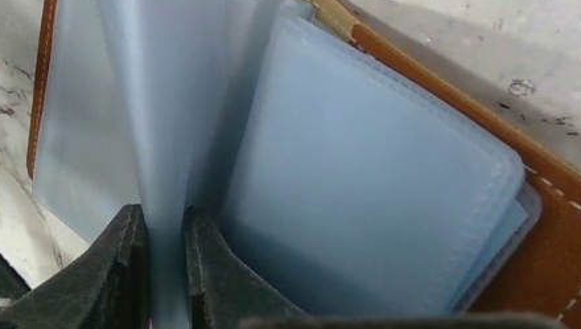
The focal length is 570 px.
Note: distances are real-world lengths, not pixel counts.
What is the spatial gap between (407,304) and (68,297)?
0.05 meters

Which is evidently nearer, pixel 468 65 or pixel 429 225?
pixel 429 225

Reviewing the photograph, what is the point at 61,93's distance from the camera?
6.14 inches

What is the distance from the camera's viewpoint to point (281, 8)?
0.12m

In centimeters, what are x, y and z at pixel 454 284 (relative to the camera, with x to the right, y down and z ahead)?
(2.3, 1.7, 8.8)

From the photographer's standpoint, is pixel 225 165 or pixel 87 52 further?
pixel 87 52

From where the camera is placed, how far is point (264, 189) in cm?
11.6

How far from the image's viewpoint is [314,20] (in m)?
0.12

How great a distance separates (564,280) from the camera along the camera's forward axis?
0.10 meters

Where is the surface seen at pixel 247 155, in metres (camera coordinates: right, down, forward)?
(-0.009, -0.002, 0.119)

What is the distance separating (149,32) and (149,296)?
0.06 metres

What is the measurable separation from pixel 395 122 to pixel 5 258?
201mm

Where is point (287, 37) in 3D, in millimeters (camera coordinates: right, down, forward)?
(-1, -24, 108)

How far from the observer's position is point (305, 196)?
108 mm

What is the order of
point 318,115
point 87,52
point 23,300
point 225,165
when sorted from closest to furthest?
point 23,300 → point 318,115 → point 225,165 → point 87,52

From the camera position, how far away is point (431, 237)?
0.09 m

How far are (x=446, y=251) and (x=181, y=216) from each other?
58 mm

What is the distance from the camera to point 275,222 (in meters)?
0.12

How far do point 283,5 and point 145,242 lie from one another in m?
0.06

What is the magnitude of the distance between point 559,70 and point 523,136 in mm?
12

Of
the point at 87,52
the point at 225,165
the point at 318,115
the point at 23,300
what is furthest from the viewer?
the point at 87,52

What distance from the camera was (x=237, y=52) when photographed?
4.73 inches

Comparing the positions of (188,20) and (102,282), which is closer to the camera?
(102,282)
